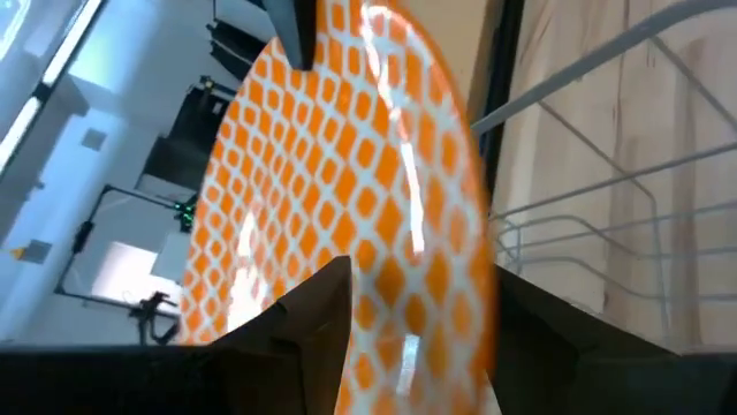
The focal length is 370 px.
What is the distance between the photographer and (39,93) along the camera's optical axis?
3108mm

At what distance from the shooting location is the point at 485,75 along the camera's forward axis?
0.599 meters

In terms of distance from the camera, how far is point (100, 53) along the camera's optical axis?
11.269 ft

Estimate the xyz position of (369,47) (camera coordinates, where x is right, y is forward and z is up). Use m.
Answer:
(-0.001, 0.121, 0.053)

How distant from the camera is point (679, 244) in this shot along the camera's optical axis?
253 mm

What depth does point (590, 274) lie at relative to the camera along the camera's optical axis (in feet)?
0.994

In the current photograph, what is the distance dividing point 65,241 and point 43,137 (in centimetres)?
91.3

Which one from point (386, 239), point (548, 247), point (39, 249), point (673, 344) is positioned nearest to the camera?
point (386, 239)

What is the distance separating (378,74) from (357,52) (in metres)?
0.014

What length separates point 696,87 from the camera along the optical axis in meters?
0.278

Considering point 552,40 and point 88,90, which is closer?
point 552,40

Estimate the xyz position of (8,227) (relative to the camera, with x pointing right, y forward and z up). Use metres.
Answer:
(-2.936, 2.987, -0.127)

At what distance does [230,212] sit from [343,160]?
0.324 feet

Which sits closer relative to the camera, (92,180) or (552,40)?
(552,40)

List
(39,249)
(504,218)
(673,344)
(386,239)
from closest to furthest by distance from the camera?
(386,239) < (673,344) < (504,218) < (39,249)

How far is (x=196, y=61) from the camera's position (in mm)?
3839

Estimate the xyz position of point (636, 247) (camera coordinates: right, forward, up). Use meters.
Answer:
(0.199, 0.278, -0.027)

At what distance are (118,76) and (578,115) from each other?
4.216 metres

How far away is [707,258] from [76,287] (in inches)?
155.47

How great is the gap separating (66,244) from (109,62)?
1.717m

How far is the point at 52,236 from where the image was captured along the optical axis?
3082mm

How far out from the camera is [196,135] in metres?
2.920
